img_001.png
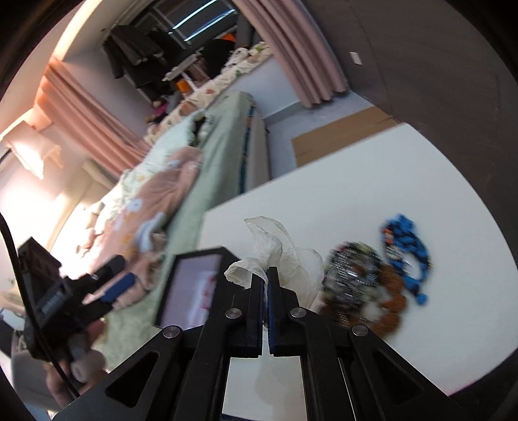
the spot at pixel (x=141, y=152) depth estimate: 169.4 centimeters.
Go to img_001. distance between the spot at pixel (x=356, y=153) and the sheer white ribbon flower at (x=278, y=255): 24.3 centimeters.
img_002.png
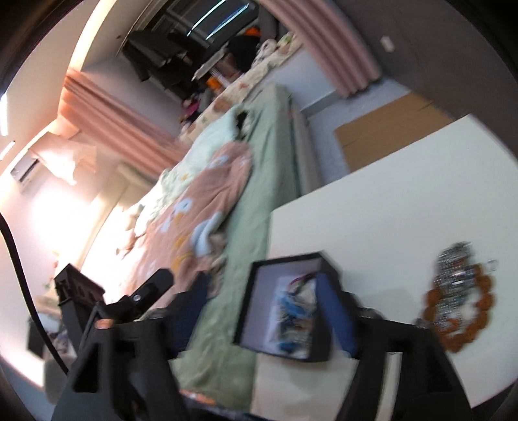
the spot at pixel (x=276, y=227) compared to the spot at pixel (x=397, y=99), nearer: The spot at pixel (x=276, y=227).
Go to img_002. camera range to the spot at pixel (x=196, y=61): 184.0 centimeters.
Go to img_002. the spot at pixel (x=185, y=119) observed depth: 202.5 centimeters.
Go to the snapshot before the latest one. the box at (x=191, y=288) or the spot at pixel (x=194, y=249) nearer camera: The box at (x=191, y=288).
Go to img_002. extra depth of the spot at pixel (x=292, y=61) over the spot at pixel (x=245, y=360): 92.3 centimeters.
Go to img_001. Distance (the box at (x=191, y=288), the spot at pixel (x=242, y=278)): 18.1 centimeters.
